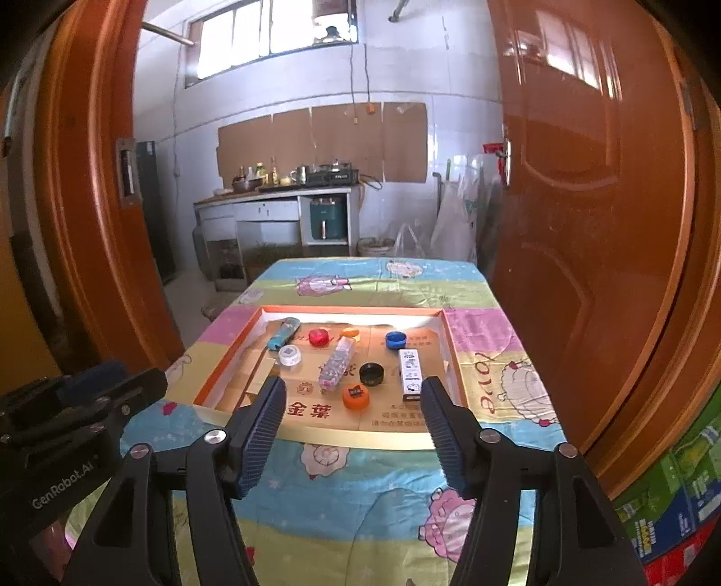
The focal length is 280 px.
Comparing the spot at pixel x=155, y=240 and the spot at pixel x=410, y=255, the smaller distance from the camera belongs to the spot at pixel x=410, y=255.
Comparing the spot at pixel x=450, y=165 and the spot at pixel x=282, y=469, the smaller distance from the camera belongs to the spot at pixel x=282, y=469.
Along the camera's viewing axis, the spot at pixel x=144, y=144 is 1.67 meters out.
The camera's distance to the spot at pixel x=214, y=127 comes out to 1.90 meters.
